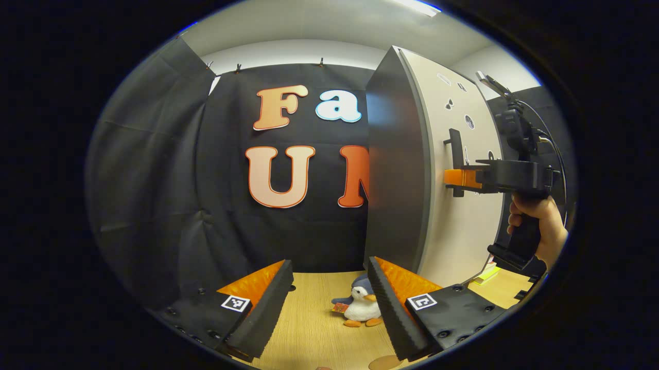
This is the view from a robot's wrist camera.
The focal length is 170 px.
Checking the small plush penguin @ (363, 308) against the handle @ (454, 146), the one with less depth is the handle.
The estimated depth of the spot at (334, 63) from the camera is 775 mm.
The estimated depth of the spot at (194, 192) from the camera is 556 mm.
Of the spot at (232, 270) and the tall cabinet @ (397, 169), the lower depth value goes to the tall cabinet @ (397, 169).
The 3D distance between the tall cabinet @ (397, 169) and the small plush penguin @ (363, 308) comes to 452 mm.
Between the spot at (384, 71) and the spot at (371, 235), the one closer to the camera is the spot at (384, 71).
